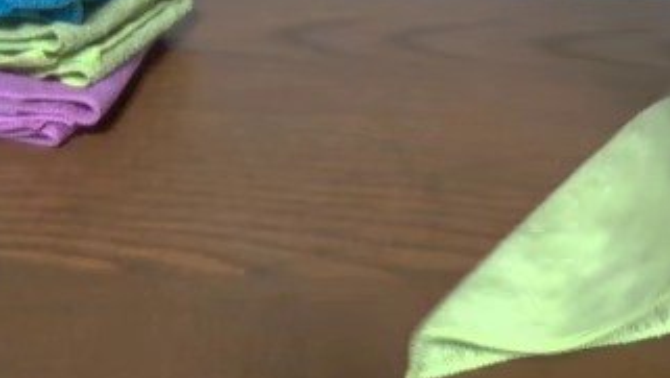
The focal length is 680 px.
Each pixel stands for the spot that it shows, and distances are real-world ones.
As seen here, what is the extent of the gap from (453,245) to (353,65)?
0.630 ft

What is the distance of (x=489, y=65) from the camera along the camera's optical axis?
1.634ft

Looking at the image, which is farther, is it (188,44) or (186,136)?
(188,44)

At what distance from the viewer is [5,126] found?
397mm

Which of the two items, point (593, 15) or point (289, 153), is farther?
point (593, 15)

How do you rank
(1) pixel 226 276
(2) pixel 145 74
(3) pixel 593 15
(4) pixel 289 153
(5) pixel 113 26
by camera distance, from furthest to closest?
(3) pixel 593 15 → (2) pixel 145 74 → (5) pixel 113 26 → (4) pixel 289 153 → (1) pixel 226 276

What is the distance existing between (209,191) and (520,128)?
199 millimetres

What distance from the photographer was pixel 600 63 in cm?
50.5

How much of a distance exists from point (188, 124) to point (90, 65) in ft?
0.219

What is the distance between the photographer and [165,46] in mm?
507

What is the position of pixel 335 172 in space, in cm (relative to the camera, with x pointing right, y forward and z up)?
(0.0, 39.0, 0.9)

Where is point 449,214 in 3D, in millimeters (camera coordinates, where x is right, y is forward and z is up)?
(61, 364, -14)

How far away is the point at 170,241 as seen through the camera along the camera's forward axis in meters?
0.341

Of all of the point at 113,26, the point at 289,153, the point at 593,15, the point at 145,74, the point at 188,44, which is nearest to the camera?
the point at 289,153

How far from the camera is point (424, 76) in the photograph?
1.581ft

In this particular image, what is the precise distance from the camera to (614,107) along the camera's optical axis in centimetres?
45.5

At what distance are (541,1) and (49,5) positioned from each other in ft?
1.312

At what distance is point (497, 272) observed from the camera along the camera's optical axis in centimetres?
32.4

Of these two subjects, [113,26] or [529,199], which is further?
[113,26]

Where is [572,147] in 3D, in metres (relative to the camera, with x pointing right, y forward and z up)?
(0.144, 0.418, 0.025)

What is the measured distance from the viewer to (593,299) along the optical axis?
1.028 feet

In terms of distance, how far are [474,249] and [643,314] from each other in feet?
0.272

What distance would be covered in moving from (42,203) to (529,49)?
360 millimetres
